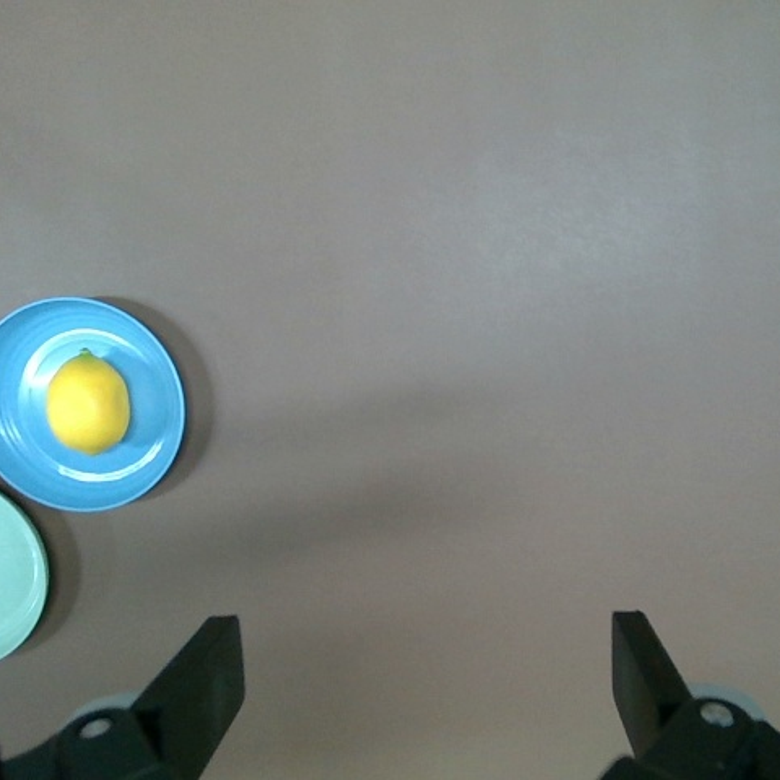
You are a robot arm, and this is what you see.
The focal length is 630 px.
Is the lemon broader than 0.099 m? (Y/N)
N.

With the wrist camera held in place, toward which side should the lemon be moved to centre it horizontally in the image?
right

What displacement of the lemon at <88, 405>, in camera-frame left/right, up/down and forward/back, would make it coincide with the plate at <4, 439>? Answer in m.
left by 0.111; down by 0.033; forward by 0.051

